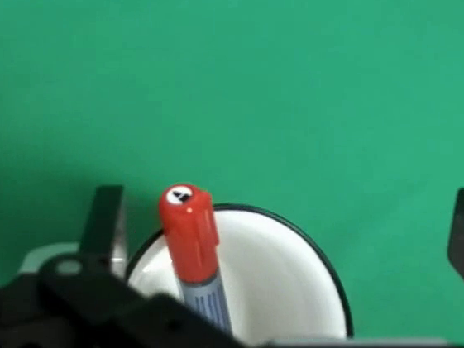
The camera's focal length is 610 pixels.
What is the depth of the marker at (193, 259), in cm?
22.5
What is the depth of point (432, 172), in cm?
37.1
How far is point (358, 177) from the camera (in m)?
0.36
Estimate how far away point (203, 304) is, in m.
0.23
